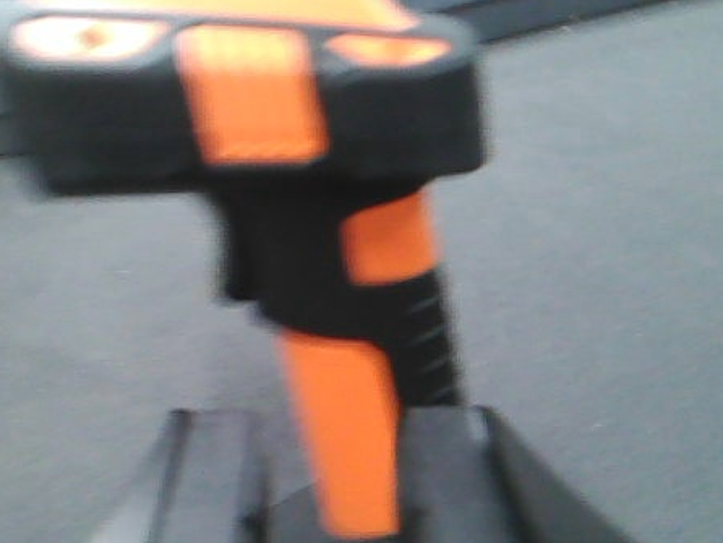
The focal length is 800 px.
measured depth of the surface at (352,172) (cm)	16.4
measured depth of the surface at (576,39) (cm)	70.6
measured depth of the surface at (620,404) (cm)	29.4
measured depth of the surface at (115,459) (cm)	31.8
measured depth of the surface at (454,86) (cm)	16.2
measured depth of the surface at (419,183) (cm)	18.0
